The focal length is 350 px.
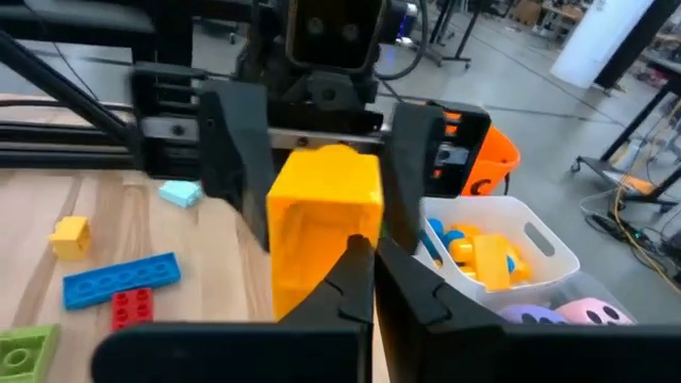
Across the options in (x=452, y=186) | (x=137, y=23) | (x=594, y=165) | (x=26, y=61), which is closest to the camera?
(x=452, y=186)

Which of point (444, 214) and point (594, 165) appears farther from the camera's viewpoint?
point (594, 165)

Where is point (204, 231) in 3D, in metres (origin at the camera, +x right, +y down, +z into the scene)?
(-0.166, 0.047, 0.423)

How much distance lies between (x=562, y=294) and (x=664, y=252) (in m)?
2.871

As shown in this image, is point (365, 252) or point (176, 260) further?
point (176, 260)

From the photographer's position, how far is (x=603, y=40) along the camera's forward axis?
4.484 metres

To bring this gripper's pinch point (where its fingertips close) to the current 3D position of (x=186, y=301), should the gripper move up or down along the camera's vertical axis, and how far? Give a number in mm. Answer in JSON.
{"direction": "down", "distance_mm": 91}

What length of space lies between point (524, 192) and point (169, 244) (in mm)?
2688

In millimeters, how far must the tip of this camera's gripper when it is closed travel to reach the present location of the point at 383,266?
23

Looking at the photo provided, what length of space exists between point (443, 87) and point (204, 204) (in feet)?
12.407

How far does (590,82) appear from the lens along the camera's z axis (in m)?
4.799

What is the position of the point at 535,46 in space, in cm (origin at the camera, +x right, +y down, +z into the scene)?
(334.8, -251.9, 588.4)

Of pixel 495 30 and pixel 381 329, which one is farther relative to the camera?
pixel 495 30

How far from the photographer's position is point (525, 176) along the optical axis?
2790 mm

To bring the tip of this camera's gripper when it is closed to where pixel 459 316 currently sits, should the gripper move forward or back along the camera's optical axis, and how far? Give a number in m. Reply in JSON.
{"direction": "back", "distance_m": 0.049}

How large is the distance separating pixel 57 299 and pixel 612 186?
3.659 meters

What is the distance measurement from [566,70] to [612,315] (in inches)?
222.72

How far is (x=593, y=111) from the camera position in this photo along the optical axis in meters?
4.671

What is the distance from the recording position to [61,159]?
431 mm

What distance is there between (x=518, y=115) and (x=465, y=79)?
2.787 feet

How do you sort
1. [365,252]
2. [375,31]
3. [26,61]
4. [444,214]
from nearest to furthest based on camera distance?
[365,252] < [375,31] < [26,61] < [444,214]

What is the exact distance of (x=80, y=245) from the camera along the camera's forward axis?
34.3 cm

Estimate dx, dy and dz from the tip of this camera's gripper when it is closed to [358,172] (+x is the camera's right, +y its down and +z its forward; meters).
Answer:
(-0.005, -0.025, 0.010)

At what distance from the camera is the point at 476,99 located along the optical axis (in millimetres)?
3829

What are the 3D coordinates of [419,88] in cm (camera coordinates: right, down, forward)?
(81.8, -107.7, 356.8)

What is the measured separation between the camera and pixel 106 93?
6.956 ft

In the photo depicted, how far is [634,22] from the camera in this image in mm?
4292
